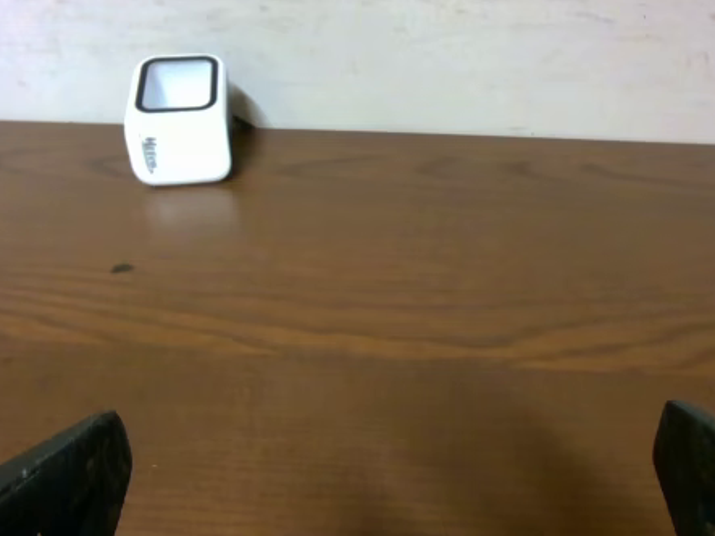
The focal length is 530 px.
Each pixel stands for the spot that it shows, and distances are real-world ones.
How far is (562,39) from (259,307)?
38.9cm

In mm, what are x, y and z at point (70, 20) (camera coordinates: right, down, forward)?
(-289, -251, 536)

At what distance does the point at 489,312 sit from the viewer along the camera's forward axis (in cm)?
33.7

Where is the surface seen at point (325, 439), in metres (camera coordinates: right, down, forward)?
(-0.016, 0.086, 0.264)

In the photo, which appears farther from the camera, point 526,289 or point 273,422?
point 526,289

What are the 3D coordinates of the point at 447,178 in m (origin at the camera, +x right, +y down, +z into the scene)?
(0.085, -0.083, 0.484)

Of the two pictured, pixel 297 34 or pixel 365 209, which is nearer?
pixel 365 209

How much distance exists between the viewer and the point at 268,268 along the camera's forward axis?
379 mm

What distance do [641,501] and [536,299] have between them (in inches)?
5.62

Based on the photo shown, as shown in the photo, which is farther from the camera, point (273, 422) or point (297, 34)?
point (297, 34)

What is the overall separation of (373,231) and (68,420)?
239mm

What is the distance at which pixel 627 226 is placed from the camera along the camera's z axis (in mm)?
416

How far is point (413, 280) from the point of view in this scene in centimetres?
36.5

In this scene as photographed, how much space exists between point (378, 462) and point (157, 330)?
0.165 meters

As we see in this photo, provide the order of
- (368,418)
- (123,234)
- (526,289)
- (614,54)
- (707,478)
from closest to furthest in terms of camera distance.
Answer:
(707,478) < (368,418) < (526,289) < (123,234) < (614,54)

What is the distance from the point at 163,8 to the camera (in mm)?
519

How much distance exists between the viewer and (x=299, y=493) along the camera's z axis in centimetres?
24.2

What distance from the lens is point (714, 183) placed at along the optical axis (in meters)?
0.472

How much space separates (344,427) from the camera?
270mm

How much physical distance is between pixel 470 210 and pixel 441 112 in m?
0.162

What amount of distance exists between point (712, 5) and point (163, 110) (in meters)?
0.504

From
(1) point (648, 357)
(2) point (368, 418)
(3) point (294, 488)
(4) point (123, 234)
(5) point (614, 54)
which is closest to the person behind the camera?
(3) point (294, 488)

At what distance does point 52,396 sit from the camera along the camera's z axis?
293 mm
